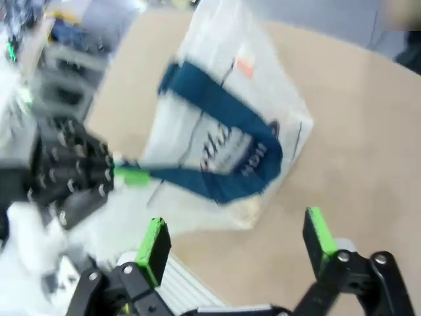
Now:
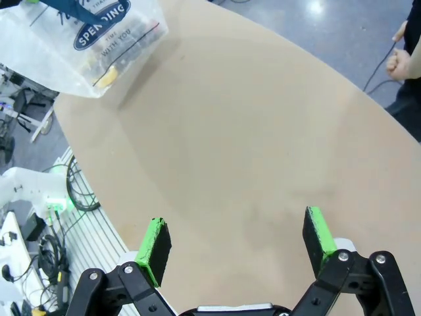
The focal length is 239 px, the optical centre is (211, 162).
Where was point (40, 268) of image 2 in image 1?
hidden
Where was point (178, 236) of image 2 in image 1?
[235, 248]
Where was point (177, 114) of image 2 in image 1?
hidden
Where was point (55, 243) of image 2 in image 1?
hidden
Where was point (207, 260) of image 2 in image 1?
[269, 264]
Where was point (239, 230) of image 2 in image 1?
[293, 229]
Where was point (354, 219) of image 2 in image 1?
[402, 189]
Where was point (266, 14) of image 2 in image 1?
out of view
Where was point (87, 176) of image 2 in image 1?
hidden
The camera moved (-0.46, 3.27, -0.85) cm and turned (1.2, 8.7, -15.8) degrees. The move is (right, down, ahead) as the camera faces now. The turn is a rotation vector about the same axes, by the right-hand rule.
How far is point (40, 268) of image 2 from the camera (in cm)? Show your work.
In image 1: hidden, so can't triangulate
Depth by eye: about 76.8 cm
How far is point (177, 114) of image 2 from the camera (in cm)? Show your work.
In image 1: hidden, so can't triangulate
Depth by eye: about 53.3 cm
